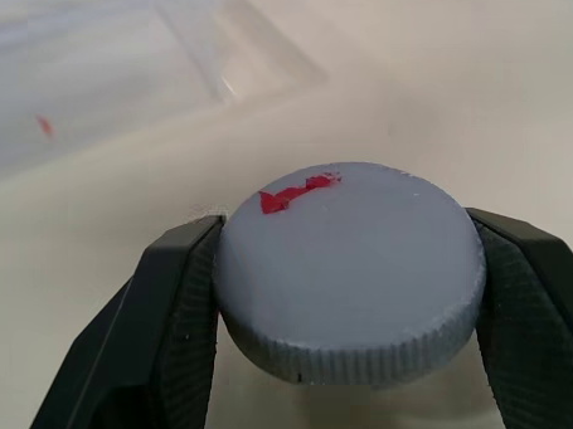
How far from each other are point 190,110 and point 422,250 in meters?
0.12

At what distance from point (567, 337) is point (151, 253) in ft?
0.20

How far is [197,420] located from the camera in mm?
74

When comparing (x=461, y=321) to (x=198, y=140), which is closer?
(x=461, y=321)

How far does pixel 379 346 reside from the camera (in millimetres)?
71

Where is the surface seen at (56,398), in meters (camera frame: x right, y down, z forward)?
(-0.028, 0.022, 0.061)

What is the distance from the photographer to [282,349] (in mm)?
74

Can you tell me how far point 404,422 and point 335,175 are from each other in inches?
1.98

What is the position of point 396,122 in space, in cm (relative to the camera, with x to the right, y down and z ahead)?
(3.7, -3.1, 16.8)

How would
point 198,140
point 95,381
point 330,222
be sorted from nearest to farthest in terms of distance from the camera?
point 95,381, point 330,222, point 198,140

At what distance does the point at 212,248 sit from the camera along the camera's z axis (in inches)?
3.57

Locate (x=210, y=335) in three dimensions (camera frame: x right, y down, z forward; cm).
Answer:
(-1.3, 2.0, 8.5)

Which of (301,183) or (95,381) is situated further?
(301,183)

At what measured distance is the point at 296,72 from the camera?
19.3 centimetres

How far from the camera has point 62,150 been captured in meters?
0.17

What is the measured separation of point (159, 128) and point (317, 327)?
123 mm

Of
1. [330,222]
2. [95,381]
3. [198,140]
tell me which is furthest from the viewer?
[198,140]

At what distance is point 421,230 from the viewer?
8.8 cm

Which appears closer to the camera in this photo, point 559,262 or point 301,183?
point 559,262

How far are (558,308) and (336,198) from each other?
0.149ft

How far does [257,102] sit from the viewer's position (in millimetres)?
183

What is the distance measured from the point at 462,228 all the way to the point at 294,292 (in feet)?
0.11

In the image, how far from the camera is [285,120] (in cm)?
17.5
